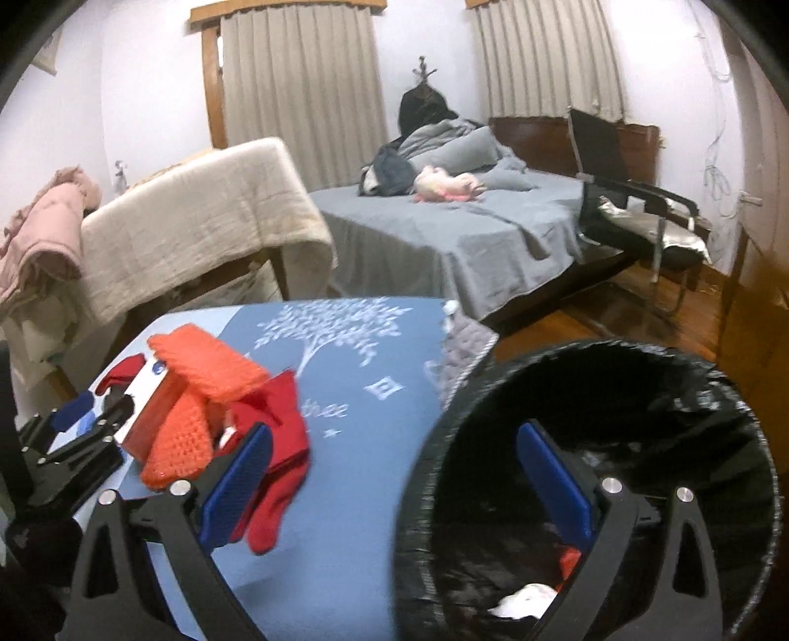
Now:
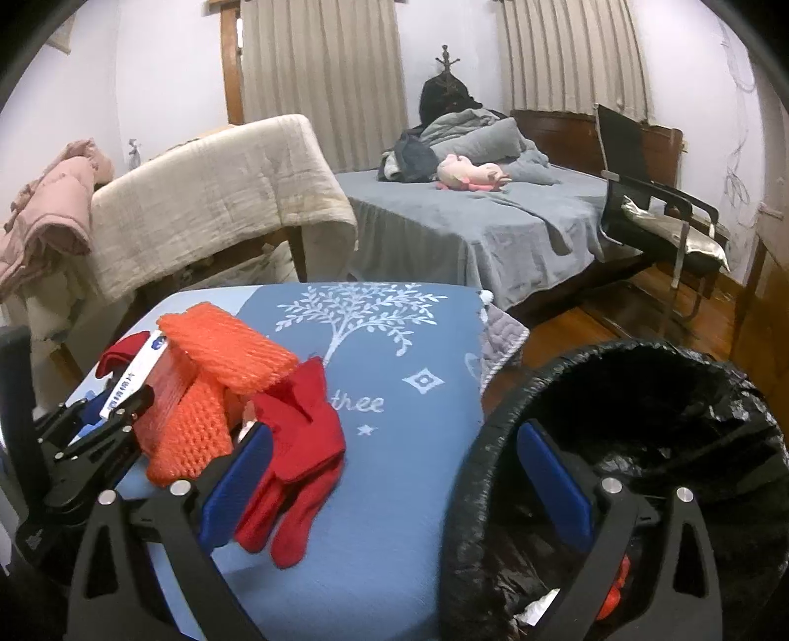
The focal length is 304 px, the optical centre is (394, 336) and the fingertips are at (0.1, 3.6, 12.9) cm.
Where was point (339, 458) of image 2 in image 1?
[304, 457]
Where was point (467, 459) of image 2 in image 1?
[418, 456]
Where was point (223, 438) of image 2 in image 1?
[204, 442]
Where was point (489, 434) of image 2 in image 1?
[437, 433]
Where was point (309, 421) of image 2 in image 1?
[279, 426]
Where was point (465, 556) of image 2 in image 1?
[410, 541]
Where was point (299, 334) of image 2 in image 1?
[274, 350]
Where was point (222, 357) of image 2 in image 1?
[204, 372]
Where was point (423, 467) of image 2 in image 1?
[380, 464]
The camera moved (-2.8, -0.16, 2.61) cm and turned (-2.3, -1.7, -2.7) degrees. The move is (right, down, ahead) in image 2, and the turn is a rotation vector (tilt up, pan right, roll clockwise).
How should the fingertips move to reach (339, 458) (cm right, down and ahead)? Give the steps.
Match in image 1: (304, 457)
Lens distortion: too large to triangulate
Depth by eye ≈ 18.4 cm
Right of the camera ≈ -3.6 cm
Down from the camera ≈ 8.0 cm
Offset = (right, down, depth) - fingertips = (-3.6, 8.0, 18.4) - (0.1, 3.6, 12.9) = (-3.7, 4.4, 5.5) cm
Between the fingers? no
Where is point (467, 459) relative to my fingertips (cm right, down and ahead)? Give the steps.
Match in image 1: (418, 456)
Lens distortion: too large to triangulate
Depth by eye ≈ 18.1 cm
Right of the camera ≈ 4.7 cm
Down from the camera ≈ 7.9 cm
Offset = (right, down, depth) - fingertips = (4.7, 7.9, 18.1) - (0.1, 3.6, 12.9) = (4.6, 4.3, 5.2) cm
Between the fingers? no
